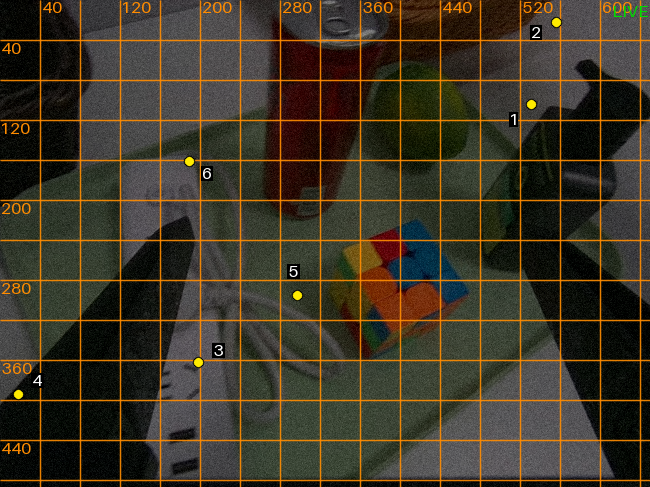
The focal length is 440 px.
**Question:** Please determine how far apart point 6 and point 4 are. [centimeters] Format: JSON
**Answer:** {"value_cm": 24.9}

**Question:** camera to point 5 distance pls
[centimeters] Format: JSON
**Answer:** {"value_cm": 29.1}

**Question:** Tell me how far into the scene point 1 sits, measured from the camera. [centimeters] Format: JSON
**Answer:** {"value_cm": 43.1}

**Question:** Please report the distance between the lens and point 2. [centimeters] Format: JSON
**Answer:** {"value_cm": 51.6}

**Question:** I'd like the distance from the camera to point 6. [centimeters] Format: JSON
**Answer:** {"value_cm": 29.8}

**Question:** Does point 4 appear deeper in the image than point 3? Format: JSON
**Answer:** {"value": false}

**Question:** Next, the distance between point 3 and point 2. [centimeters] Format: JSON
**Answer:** {"value_cm": 55.1}

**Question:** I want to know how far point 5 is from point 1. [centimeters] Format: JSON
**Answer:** {"value_cm": 31.4}

